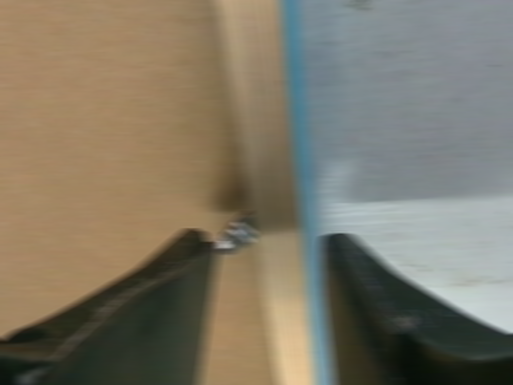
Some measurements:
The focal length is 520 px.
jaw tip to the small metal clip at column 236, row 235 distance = 0.6 in
